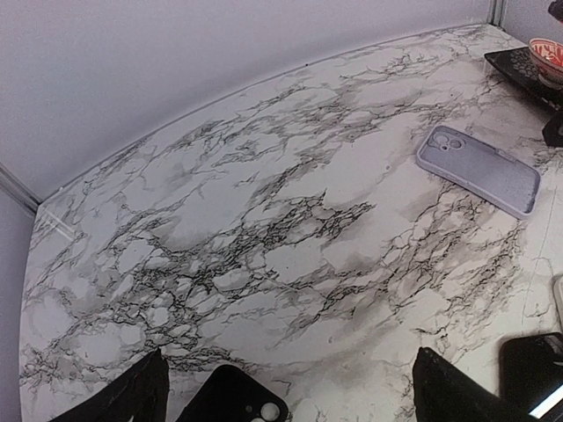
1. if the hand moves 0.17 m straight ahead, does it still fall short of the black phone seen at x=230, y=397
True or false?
False.
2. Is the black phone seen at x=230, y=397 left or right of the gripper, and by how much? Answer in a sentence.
To line the gripper up with the black phone seen at x=230, y=397, it needs to move 0.051 m to the left.
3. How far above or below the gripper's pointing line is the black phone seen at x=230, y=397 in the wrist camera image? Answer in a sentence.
In the wrist camera image, the vertical offset of the black phone seen at x=230, y=397 from the gripper's pointing line is 0.147 m down.
